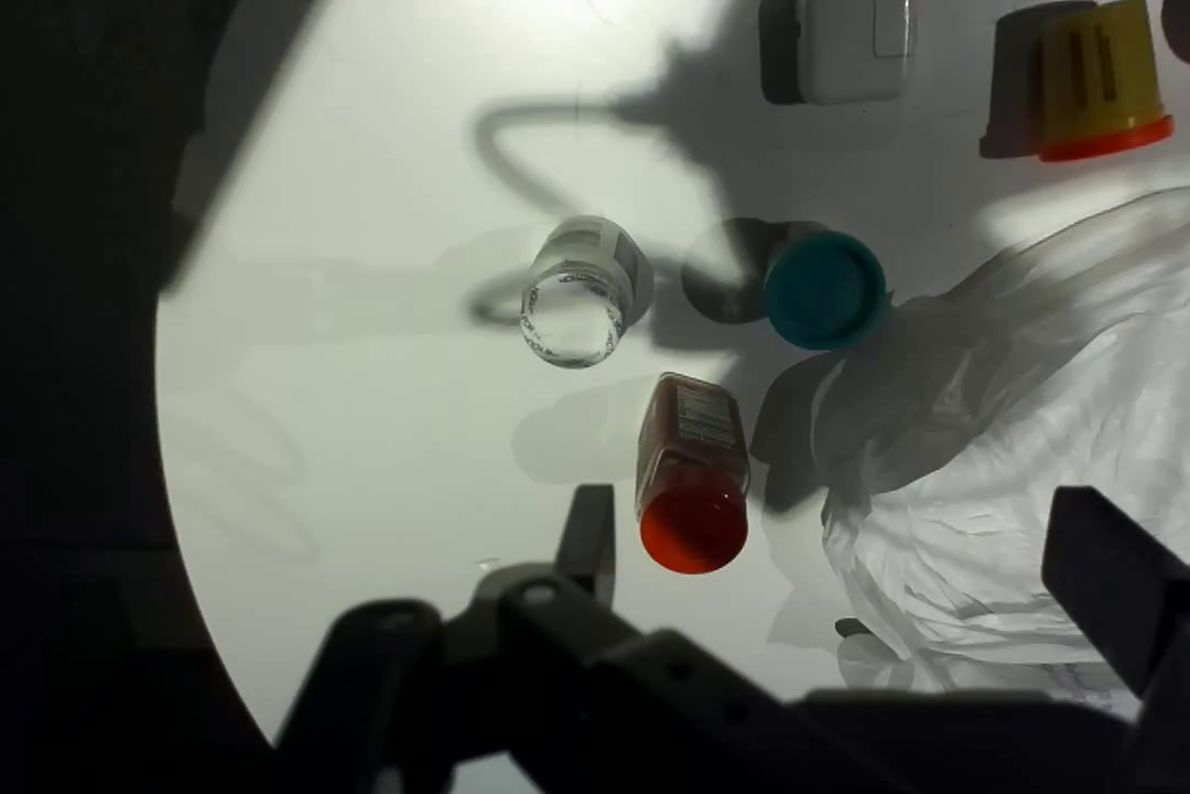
Q1. Am I right that the red cap seen at (694,500) is wider than 2 cm? Answer in JSON.
A1. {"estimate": true}

Q2. How long would a straight line from the plastic bag seen at (1145,365) to the red cap seen at (694,500) be? In centimetres, please. Round it. Answer in JSON.
A2. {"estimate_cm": 26}

Q3. Which is at a greater distance from the camera, the plastic bag or the red cap seen at (694,500)? Answer in JSON.
A3. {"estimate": "plastic bag"}

Q4. i need the depth for the white bottle seen at (576,296)
In centimetres, please. Round it. Answer in JSON.
A4. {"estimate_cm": 30}

